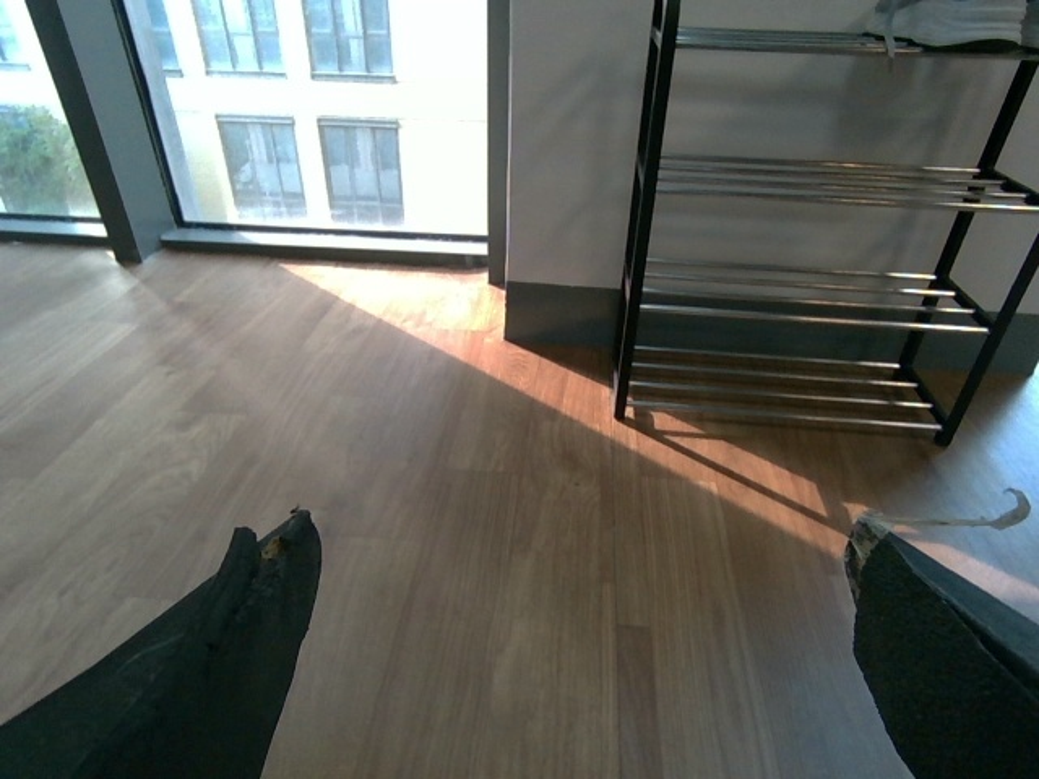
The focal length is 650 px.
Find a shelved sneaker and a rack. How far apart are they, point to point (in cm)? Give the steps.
Shelved sneaker: pixel (968, 25), depth ~ 74.2 cm
Rack: pixel (861, 393), depth ~ 106.5 cm
Gap in the image plane ~ 42.6 cm
Depth gap = 106.5 - 74.2 = 32.3 cm
Total distance = sqrt(gap in the image plane**2 + depth gap**2) = sqrt(42.6**2 + 32.3**2) = 53.5 cm
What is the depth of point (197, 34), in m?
1.47
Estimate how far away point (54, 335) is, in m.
1.23
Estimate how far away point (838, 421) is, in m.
0.97
